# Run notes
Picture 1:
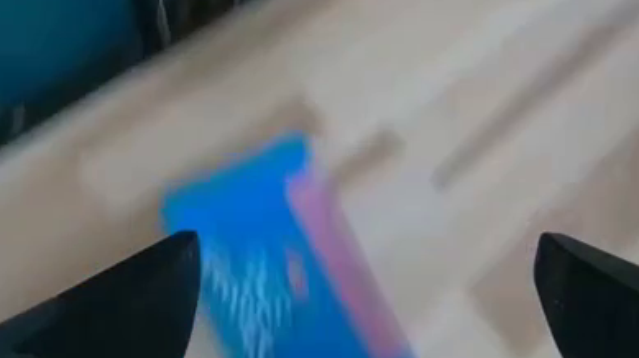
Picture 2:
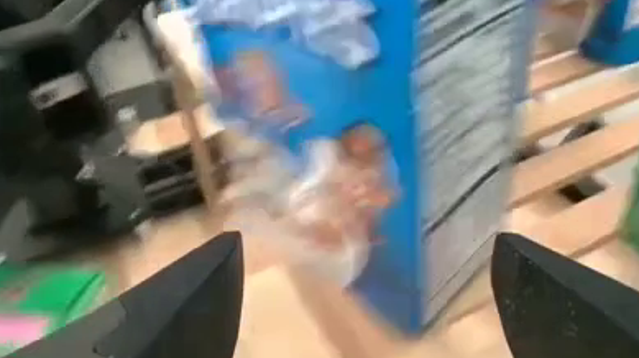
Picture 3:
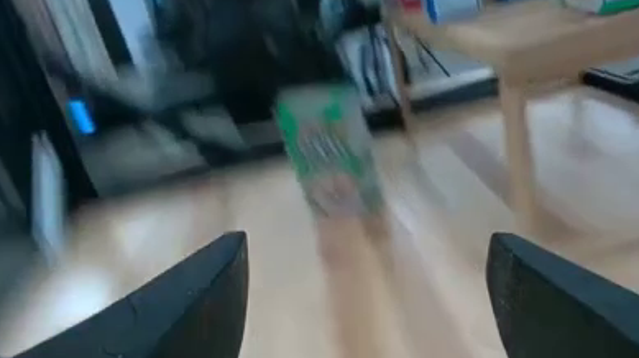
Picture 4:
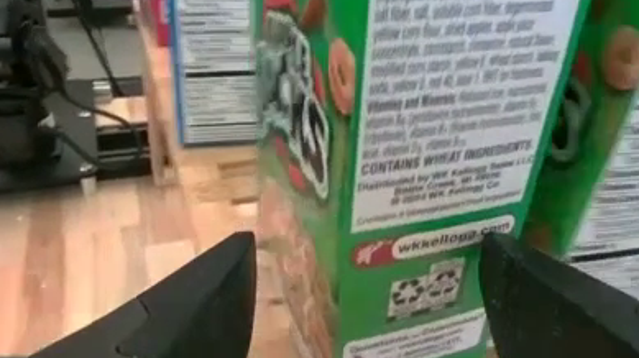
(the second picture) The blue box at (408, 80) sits 0.09m from the camera.
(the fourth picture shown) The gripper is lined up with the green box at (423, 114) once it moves 0.01m right and 0.03m up.
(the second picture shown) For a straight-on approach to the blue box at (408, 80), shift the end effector 0.00m right and 0.04m up.
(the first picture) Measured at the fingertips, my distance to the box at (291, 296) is 0.03m.
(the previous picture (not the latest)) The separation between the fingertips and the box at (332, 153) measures 0.43m.
